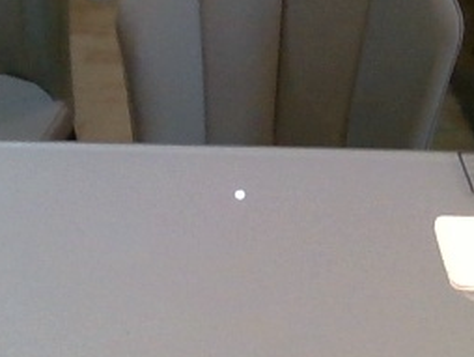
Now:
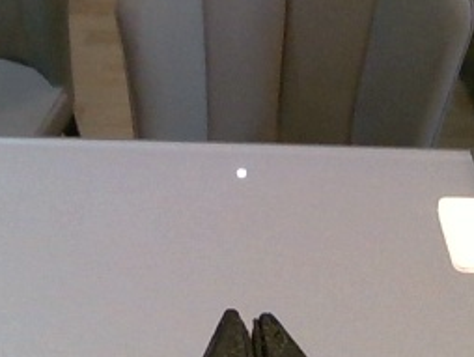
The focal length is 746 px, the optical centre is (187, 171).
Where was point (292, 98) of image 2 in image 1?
[287, 108]
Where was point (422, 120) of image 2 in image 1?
[414, 125]
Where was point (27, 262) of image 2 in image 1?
[32, 258]
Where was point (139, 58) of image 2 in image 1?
[138, 70]
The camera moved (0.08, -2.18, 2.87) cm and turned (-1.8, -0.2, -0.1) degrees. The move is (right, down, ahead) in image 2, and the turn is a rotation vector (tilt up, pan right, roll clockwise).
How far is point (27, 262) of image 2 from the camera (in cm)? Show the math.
Match in image 1: (32, 258)
Lens distortion: small
Corrected for the turn = (32, 258) rotated by (1.8, 0.2, 0.1) degrees = (35, 234)
Disparity in y = 234 - 262 = -28 px
Pixels from centre = 234 - 171 = 63 px
Depth = (focal length · move down - pixels from centre · move ahead) / disparity = (746 · (-2.18) - 63 · 2.87) / (-28) = (-1626.28 - 180.81) / (-28) = -1807.09 / (-28) = 64.5 cm
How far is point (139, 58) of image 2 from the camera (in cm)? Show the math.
Match in image 1: (138, 70)
Lens distortion: small
Corrected for the turn = (138, 70) rotated by (1.8, 0.2, 0.1) degrees = (141, 46)
Disparity in y = 46 - 58 = -12 px
Pixels from centre = 46 - 171 = -125 px
Depth = (focal length · move down - pixels from centre · move ahead) / disparity = (746 · (-2.18) - (-125) · 2.87) / (-12) = (-1626.28 - (-358.75)) / (-12) = -1267.53 / (-12) = 105.6 cm
